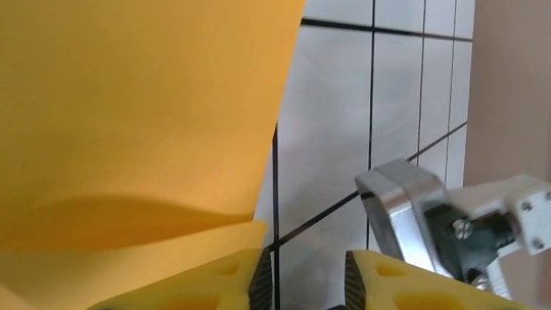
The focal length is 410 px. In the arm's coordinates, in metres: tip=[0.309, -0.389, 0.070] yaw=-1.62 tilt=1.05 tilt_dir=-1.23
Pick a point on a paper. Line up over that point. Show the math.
Paper: pixel (121, 56)
Going straight down, the gripper lands at: (146, 218)
Offset right in the picture ≈ -0.005 m
Offset up in the picture ≈ 0.050 m
Picture right, in the arm's axes = (cos(yaw), sin(yaw)) = (cos(-1.62), sin(-1.62)) = (-0.049, -0.999)
Picture up, in the arm's axes = (-sin(yaw), cos(yaw)) = (0.999, -0.049)
Move = offset right * picture right + offset up * picture up = -0.005 * (-0.049, -0.999) + 0.050 * (0.999, -0.049) = (0.050, 0.003) m
Target = tip + move = (0.309, -0.389) + (0.050, 0.003) = (0.359, -0.386) m
Length of the move = sqrt(0.050^2 + 0.003^2) = 0.050 m
Lined up before the move (within 0.02 m)? 0.050 >= 0.02, so no
